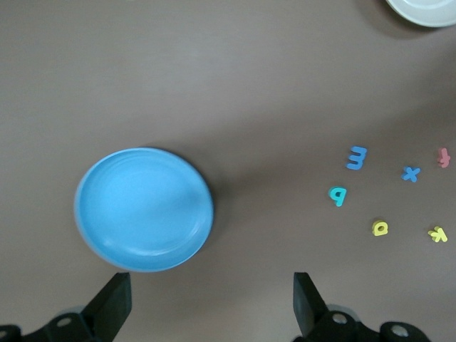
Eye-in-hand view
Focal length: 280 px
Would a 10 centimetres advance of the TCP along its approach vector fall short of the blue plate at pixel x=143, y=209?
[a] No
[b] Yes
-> [b]
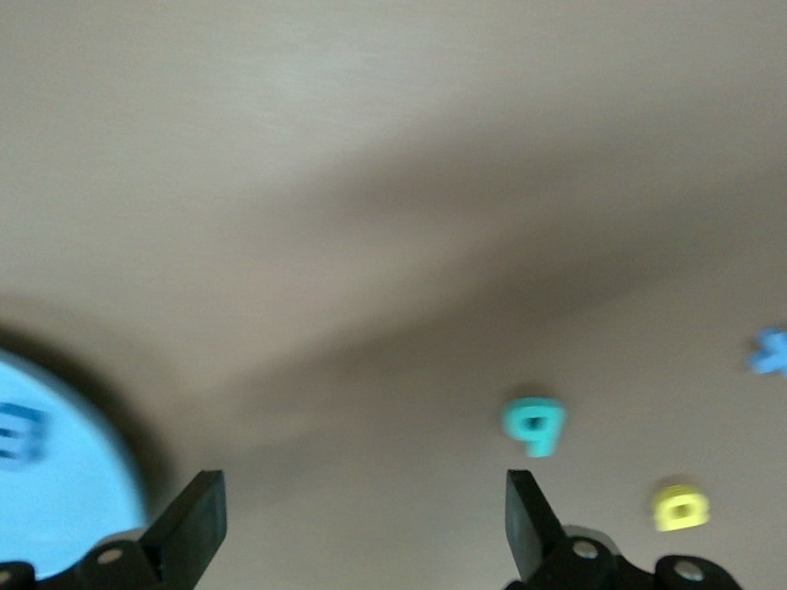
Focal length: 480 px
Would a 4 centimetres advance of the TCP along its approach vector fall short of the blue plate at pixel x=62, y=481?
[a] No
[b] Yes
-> [b]
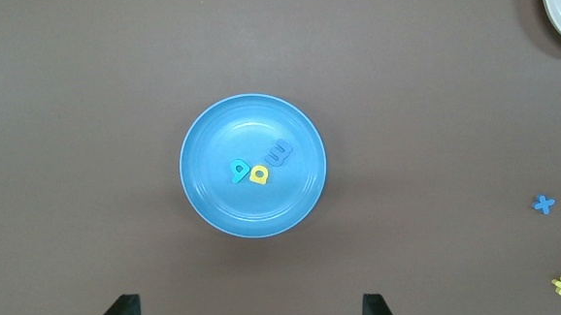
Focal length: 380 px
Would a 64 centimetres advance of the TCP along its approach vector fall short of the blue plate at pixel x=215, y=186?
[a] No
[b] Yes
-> [a]
